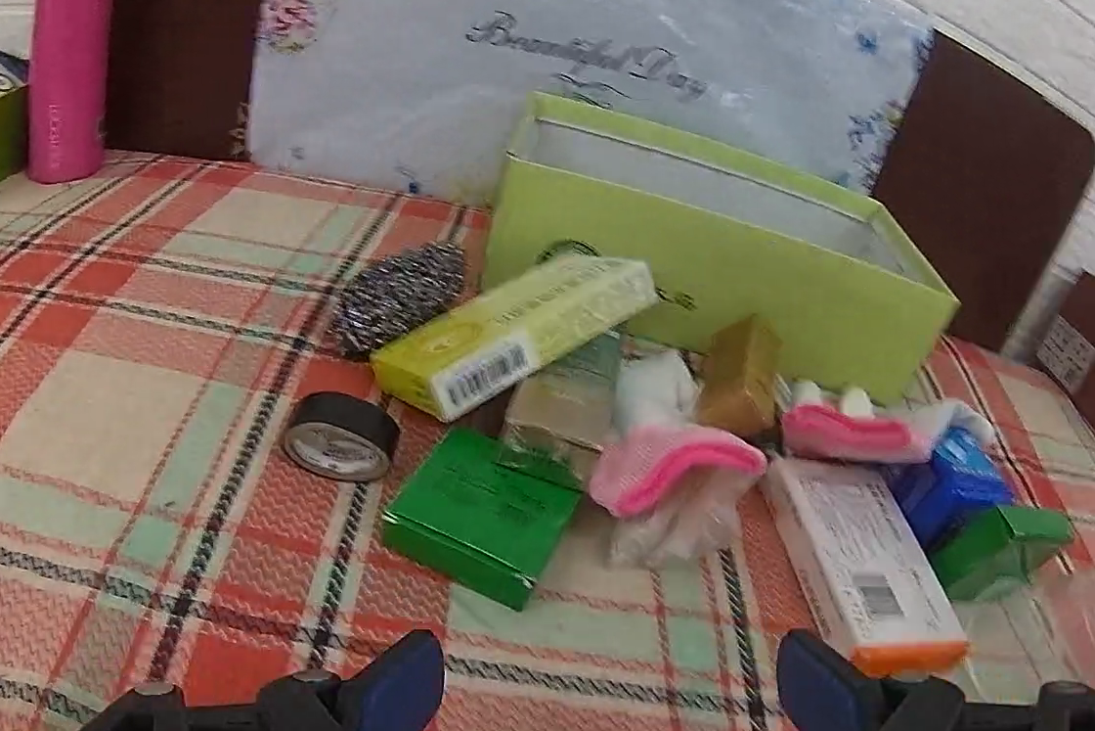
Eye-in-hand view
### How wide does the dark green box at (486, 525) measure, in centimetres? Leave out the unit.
6.0

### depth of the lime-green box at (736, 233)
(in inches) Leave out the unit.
14.7

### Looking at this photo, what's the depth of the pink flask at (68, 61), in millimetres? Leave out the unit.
345

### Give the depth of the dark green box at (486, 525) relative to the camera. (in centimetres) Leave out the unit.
25.9

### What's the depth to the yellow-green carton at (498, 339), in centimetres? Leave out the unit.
28.9

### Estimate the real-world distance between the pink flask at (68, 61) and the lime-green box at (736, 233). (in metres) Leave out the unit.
0.479

